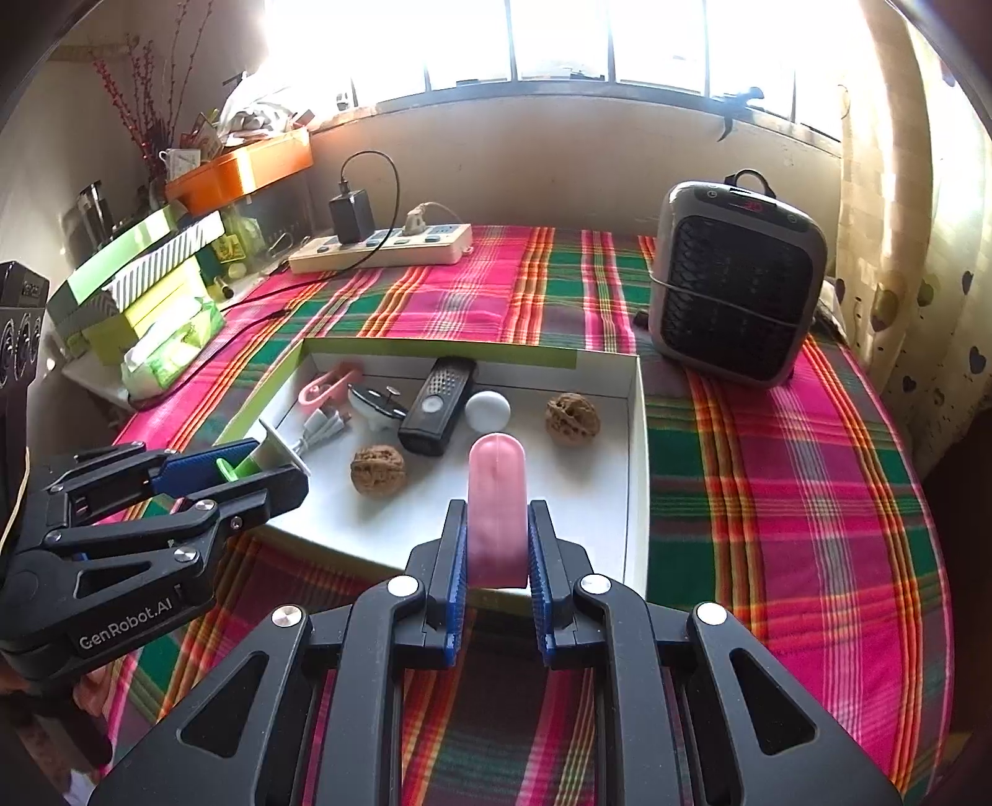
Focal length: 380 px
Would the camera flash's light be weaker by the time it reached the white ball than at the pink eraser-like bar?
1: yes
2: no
1

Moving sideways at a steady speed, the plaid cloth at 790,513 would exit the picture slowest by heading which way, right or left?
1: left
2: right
1

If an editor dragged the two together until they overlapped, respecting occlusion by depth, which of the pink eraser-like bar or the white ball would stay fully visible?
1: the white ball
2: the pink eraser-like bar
2

